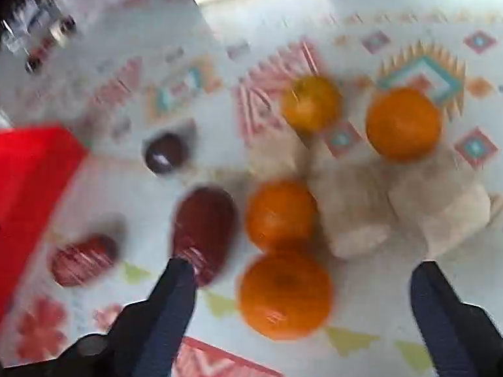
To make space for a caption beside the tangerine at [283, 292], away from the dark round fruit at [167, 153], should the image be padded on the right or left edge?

right

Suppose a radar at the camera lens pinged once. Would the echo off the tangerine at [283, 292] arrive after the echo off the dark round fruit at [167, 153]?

no

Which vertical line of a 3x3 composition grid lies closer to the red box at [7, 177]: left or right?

left

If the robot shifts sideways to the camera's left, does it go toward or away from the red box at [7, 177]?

toward

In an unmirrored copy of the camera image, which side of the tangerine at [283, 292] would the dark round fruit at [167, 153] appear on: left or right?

left

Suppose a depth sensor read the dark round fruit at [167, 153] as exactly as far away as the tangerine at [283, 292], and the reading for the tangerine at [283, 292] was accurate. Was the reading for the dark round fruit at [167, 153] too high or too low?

too low

